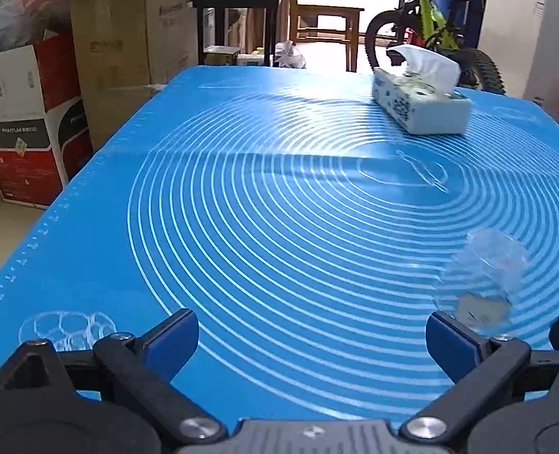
Would the blue mat seen at <262, 221> be farther from the viewpoint than the point at <68, 153>?

No

Depth comparison between the point at <467, 311> and the point at <445, 334>: which is farther?

The point at <467, 311>

Guess how far the point at <485, 171> is from the lens.

383 millimeters

